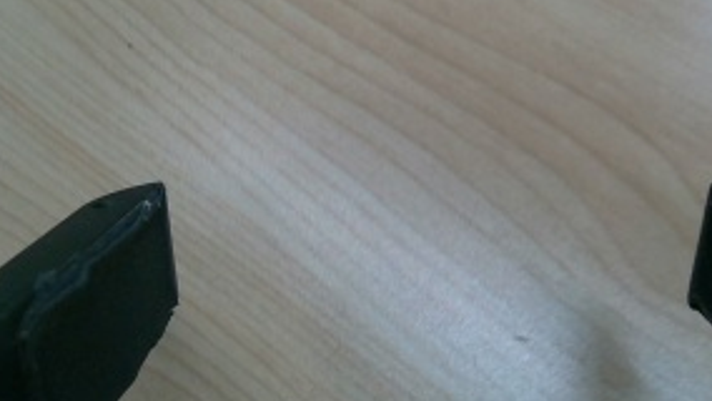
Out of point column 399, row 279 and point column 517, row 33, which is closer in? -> point column 399, row 279
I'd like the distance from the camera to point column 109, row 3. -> 18 cm
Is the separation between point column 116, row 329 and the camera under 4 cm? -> nope
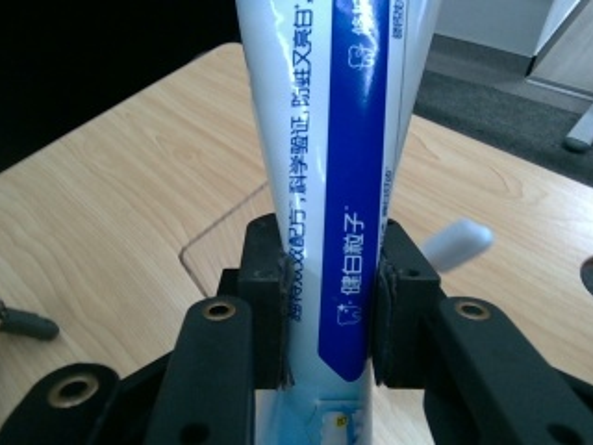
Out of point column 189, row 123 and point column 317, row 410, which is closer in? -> point column 317, row 410
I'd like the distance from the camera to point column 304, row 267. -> 8 cm
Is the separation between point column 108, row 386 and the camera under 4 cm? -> nope
